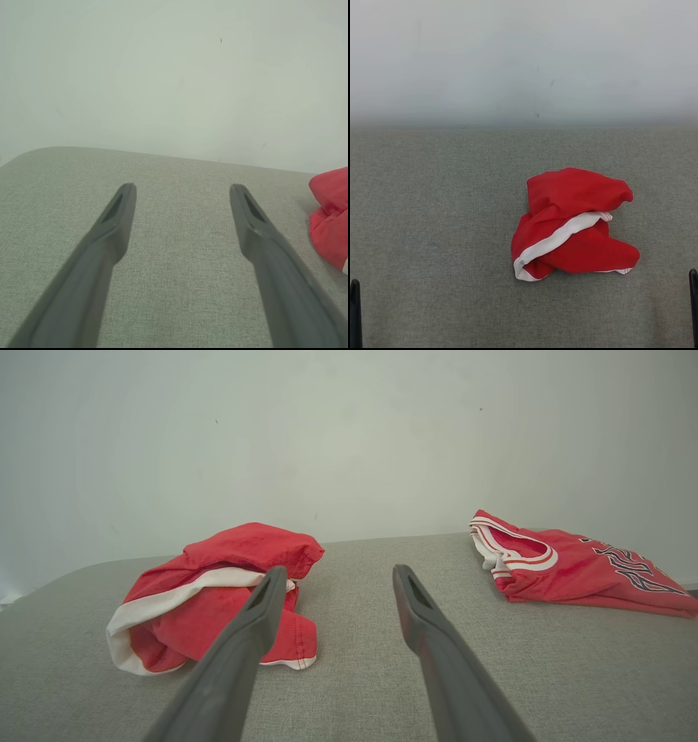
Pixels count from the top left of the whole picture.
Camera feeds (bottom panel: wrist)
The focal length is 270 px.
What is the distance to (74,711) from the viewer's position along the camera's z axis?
233mm

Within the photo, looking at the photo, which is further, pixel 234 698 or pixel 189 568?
pixel 189 568

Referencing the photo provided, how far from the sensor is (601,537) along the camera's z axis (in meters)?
0.65

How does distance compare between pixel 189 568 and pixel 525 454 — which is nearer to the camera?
pixel 189 568

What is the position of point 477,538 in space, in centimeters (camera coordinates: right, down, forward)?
(19.5, -4.2, 40.6)

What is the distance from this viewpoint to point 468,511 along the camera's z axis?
64.1cm

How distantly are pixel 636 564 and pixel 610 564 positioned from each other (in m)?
0.04

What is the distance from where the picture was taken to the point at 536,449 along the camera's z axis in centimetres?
57.0

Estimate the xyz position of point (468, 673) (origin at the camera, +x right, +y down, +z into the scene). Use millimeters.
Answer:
(29, 27, 64)

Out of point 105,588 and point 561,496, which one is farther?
point 561,496

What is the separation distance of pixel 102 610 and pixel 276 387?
51.9 cm

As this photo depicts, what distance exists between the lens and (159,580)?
0.775ft

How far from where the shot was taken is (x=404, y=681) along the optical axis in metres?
0.23

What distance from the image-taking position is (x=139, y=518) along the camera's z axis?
2.319ft

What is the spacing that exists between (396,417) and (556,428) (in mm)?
342

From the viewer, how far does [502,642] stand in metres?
0.25

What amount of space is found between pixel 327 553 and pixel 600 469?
64.9 cm
